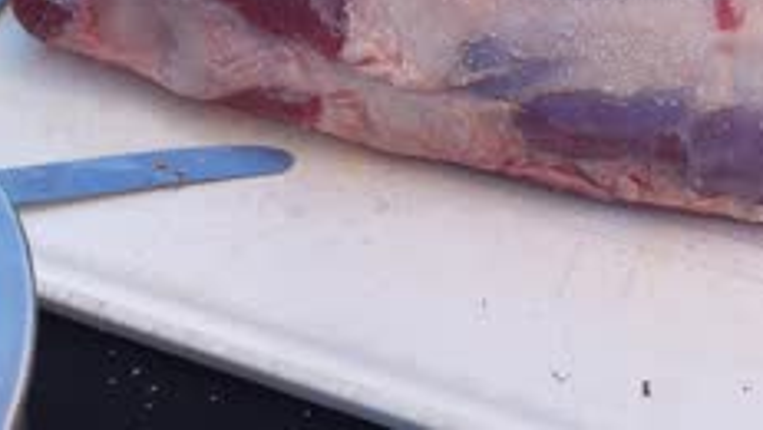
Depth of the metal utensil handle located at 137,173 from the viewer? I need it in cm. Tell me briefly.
It's about 70 centimetres away.
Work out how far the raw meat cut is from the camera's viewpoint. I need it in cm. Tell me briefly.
Depth: 70 centimetres.
